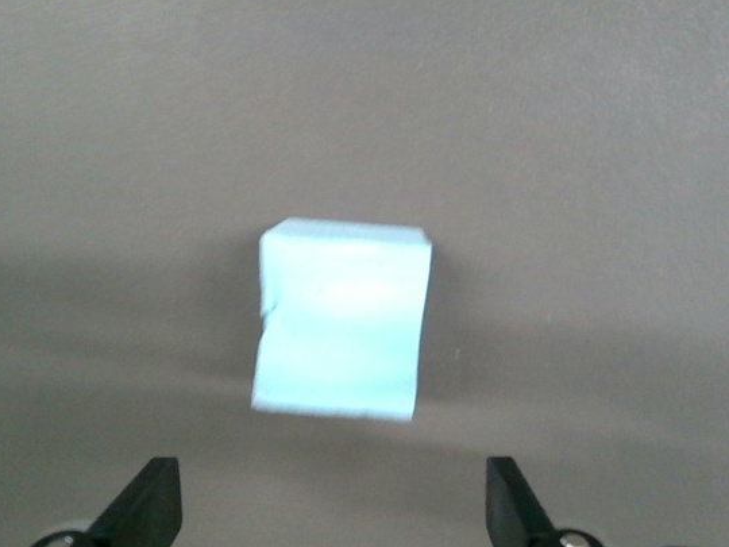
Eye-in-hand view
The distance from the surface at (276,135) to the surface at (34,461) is 0.19 meters.
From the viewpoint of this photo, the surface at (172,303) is 0.23 meters away.
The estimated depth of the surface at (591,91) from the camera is 0.22 meters.
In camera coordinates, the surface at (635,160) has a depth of 0.22 meters.
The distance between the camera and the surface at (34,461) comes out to 0.24 meters.
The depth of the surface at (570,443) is 0.24 meters.
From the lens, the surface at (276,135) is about 0.22 meters away.
